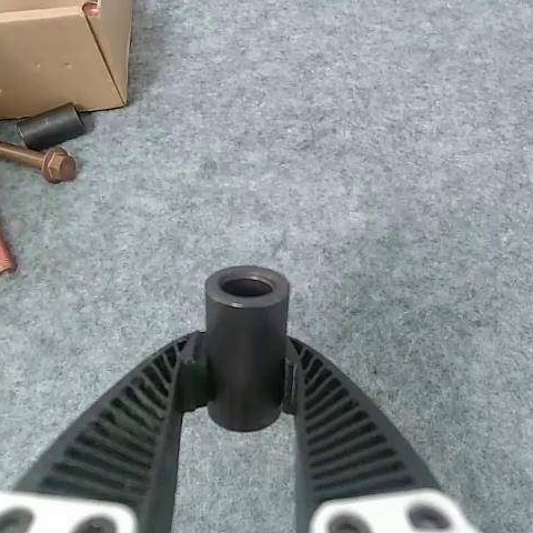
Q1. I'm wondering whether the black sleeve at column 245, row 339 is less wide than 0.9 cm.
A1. No

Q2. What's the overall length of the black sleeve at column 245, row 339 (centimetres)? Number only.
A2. 4.1

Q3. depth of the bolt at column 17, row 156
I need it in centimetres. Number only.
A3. 28.6

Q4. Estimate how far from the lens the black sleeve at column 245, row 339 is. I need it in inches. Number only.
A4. 4.5

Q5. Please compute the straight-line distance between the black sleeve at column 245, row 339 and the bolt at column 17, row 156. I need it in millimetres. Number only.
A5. 236

